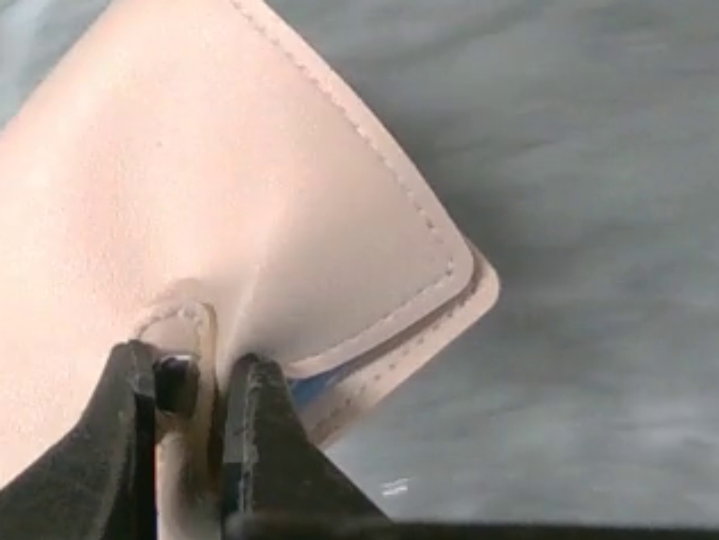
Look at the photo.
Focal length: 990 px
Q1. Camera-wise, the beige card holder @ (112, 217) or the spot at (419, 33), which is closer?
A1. The beige card holder @ (112, 217)

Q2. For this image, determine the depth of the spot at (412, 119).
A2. 20.1 centimetres

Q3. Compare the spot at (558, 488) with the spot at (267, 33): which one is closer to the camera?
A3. The spot at (267, 33)

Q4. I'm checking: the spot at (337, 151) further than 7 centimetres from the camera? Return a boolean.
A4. True

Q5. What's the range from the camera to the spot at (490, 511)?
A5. 21.1 centimetres

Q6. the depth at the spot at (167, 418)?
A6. 11.7 centimetres

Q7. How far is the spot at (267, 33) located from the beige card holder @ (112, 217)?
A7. 3.7 centimetres

